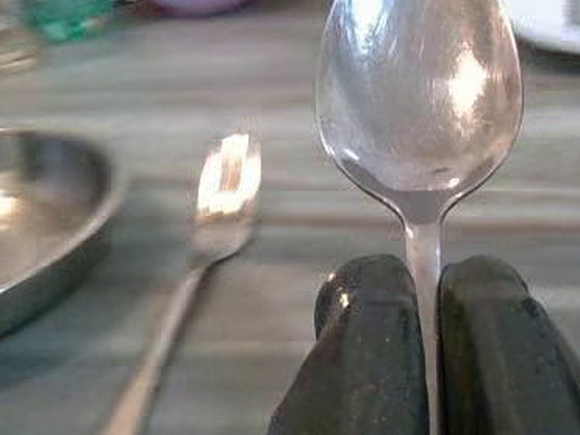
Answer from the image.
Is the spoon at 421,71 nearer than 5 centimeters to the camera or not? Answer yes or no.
no
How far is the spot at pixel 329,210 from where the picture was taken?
26.6 centimeters
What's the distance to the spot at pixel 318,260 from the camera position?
23.6 centimeters
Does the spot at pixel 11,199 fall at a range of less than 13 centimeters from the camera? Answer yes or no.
no
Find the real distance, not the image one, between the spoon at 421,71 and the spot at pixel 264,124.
23.0 centimeters
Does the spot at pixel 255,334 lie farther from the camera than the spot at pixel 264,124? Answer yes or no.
no
